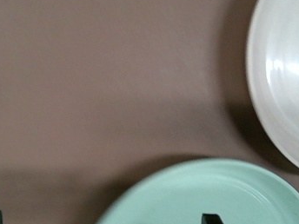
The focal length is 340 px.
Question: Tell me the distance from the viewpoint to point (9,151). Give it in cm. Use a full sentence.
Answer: Point (9,151) appears at a camera distance of 22.1 centimetres.

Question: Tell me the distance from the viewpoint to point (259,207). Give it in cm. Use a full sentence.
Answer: Point (259,207) appears at a camera distance of 26.5 centimetres.

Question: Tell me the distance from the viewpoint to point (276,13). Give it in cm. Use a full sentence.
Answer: Point (276,13) appears at a camera distance of 25.4 centimetres.

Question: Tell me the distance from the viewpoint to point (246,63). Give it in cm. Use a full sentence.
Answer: Point (246,63) appears at a camera distance of 25.8 centimetres.

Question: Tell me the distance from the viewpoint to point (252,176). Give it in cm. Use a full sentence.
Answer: Point (252,176) appears at a camera distance of 25.3 centimetres.

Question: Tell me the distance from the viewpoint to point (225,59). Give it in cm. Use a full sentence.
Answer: Point (225,59) appears at a camera distance of 25.3 centimetres.

